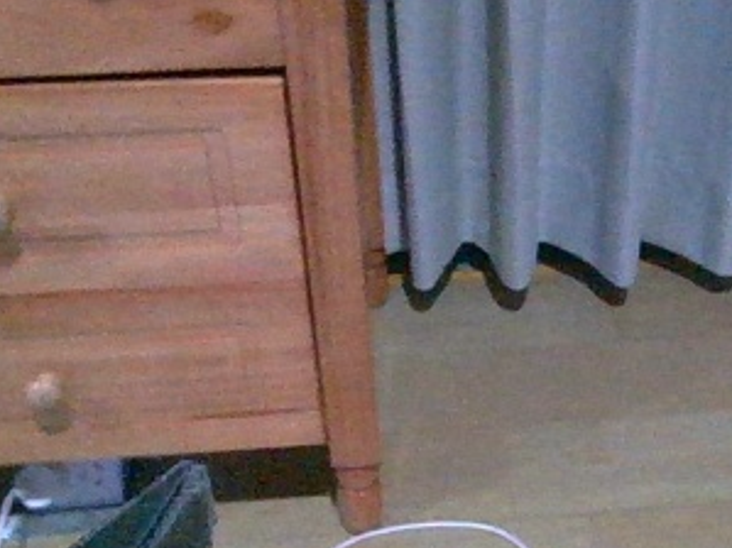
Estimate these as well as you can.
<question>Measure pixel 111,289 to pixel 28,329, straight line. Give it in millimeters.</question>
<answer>roughly 69 mm</answer>
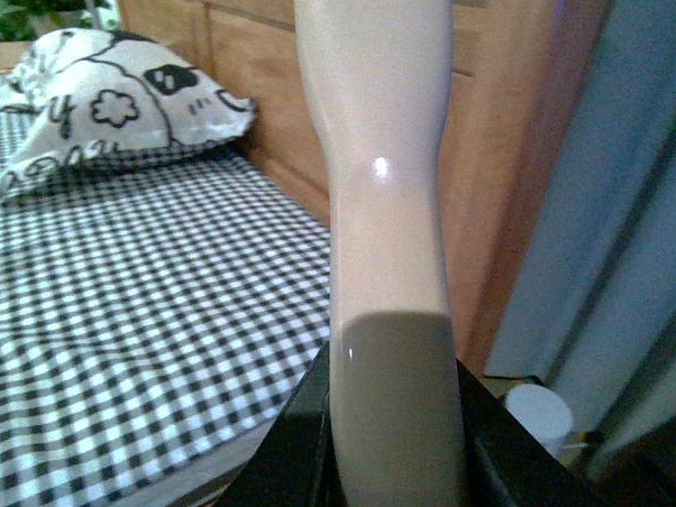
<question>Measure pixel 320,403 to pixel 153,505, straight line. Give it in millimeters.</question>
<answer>roughly 349 mm</answer>
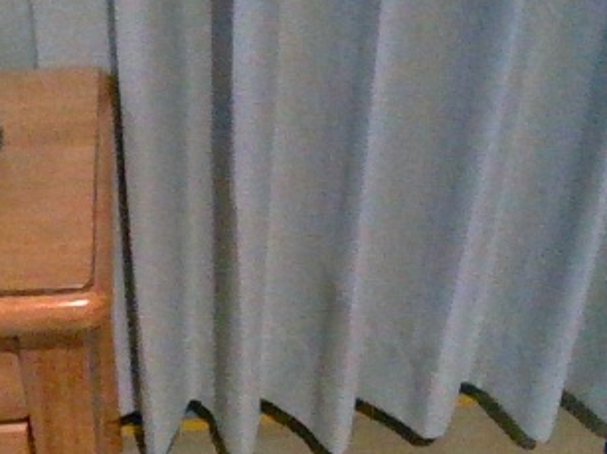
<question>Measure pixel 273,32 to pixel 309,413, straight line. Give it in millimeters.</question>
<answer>roughly 531 mm</answer>
